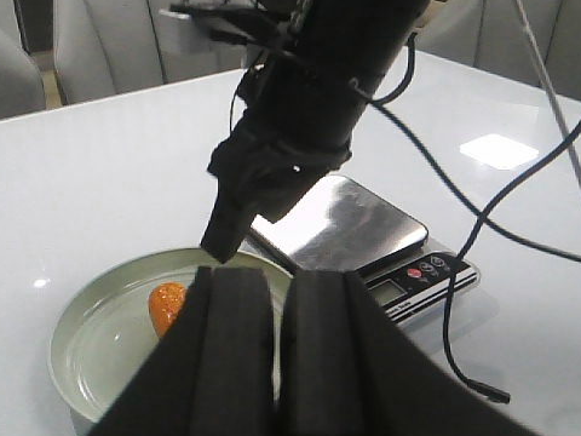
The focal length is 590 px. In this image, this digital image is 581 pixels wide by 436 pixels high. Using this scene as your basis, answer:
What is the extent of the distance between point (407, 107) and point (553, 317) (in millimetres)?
457

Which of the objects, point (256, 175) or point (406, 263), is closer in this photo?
point (256, 175)

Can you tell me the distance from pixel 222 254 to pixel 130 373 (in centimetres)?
13.0

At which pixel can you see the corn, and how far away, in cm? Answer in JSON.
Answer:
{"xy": [167, 304], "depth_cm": 44.8}

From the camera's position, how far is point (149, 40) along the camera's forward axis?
48.21 inches

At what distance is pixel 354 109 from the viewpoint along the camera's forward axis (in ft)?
1.07

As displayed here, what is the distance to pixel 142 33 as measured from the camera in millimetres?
1210

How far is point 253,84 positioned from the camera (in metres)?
0.34

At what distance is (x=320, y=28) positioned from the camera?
0.30 meters

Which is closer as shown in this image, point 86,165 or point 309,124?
point 309,124

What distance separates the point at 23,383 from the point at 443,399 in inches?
17.03

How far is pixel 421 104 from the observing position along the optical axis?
0.90 m

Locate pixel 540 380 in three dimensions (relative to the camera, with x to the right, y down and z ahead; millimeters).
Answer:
(183, 118, 453)

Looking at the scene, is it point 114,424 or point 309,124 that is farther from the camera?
point 309,124

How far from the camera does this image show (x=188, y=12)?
314 mm

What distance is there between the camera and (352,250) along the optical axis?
0.52 meters

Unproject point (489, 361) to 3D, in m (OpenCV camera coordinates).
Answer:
(0.151, 0.108, 0.468)
